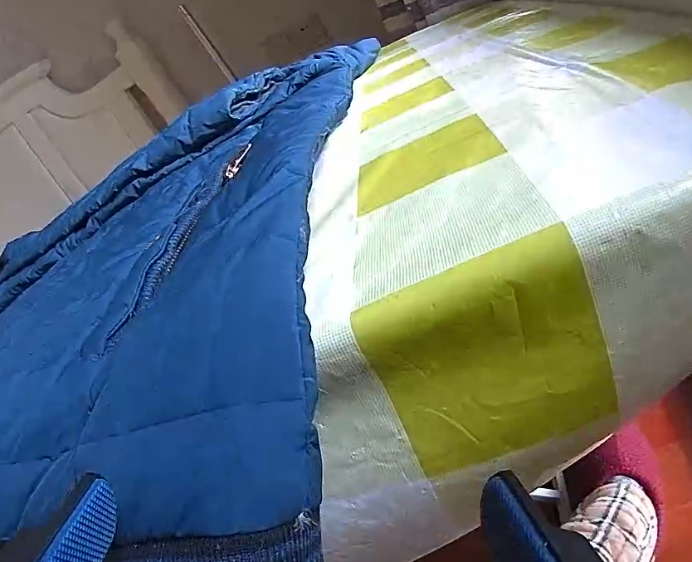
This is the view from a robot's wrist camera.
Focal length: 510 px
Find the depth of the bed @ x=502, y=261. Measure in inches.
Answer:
The bed @ x=502, y=261 sits 4.5 in from the camera.
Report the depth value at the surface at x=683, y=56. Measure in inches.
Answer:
Looking through the camera, the surface at x=683, y=56 is about 6.0 in away.
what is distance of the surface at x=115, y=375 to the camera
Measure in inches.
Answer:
From the lens, the surface at x=115, y=375 is about 5.9 in away.
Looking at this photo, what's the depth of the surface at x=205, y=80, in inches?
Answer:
The camera's distance to the surface at x=205, y=80 comes out to 52.1 in.
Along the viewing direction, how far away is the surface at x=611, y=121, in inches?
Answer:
The surface at x=611, y=121 lies at roughly 5.5 in from the camera.
